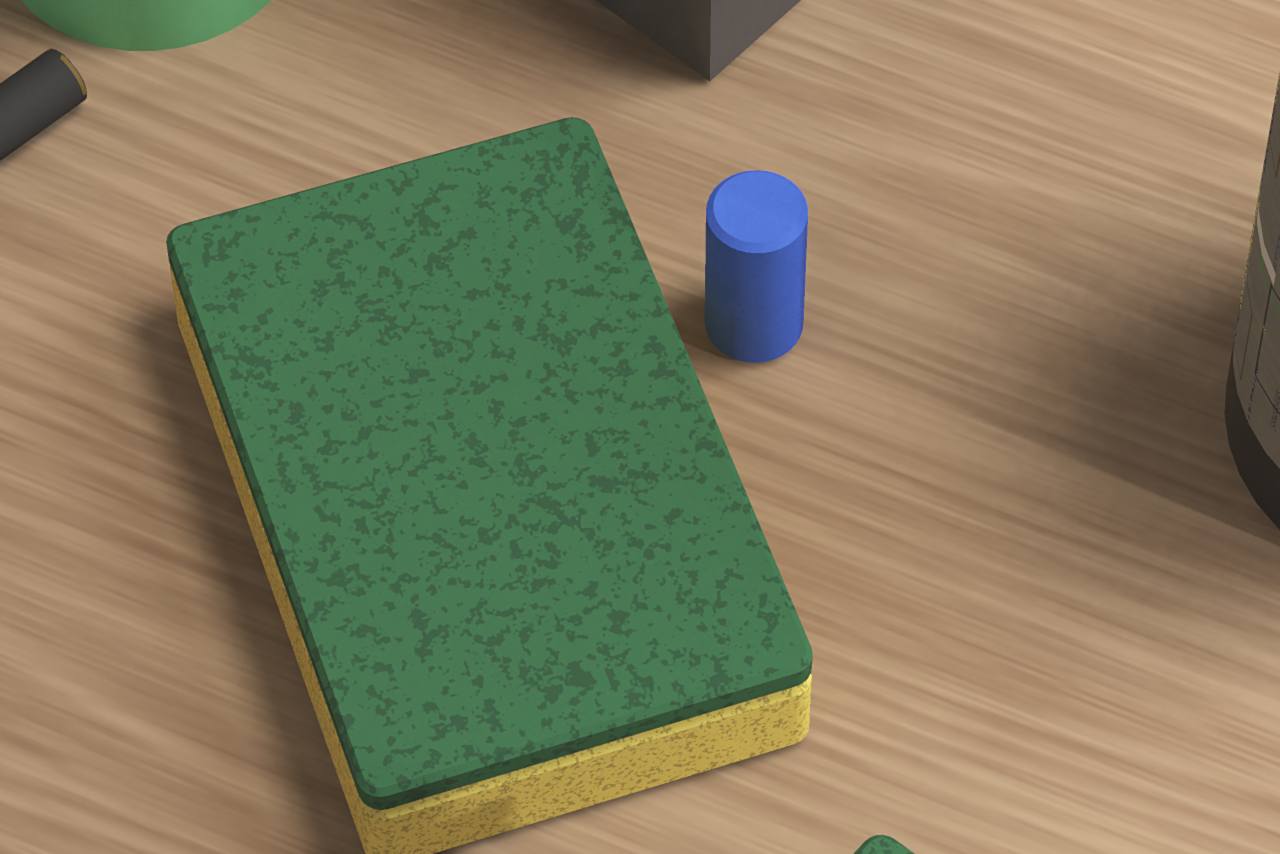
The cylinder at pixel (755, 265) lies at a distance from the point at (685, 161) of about 51 millimetres.
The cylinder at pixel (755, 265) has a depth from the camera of 772 millimetres.
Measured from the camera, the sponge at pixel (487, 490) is 754 millimetres away.
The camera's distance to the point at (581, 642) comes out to 739 millimetres.
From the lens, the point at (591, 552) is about 748 millimetres away.
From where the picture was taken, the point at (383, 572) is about 746 millimetres away.
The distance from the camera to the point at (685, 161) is 819 millimetres.
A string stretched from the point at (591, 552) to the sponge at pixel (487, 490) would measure 20 millimetres.
